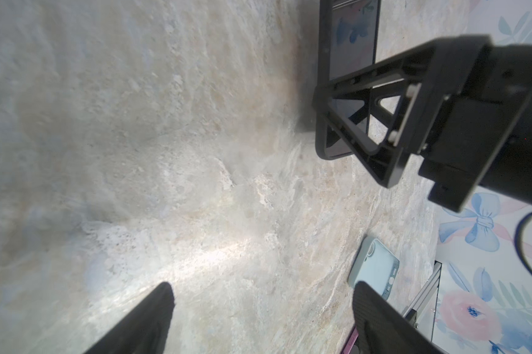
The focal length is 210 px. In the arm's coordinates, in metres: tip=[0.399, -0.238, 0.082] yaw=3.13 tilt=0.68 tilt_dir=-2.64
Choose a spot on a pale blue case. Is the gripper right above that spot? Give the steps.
Pale blue case: at (372, 269)
Where the gripper would land: (205, 236)
Gap right in the image: about 0.270 m
Gap up in the image: about -0.126 m
Image right, in the arm's axes = (cos(yaw), sin(yaw)) = (cos(3.13), sin(3.13)) = (-1.000, 0.012)
Image up, in the arm's axes = (-sin(yaw), cos(yaw)) = (-0.012, -1.000)
Move = gap right * image right + gap up * image up = 0.270 * (-1.000, 0.012) + (-0.126) * (-0.012, -1.000) = (-0.268, 0.129) m
Target = tip + move = (0.399, -0.238) + (-0.268, 0.129) = (0.131, -0.109) m
Distance to move = sqrt((-0.268)^2 + 0.129^2) = 0.297 m
Lined up (within 0.02 m)? 0.297 >= 0.02, so no
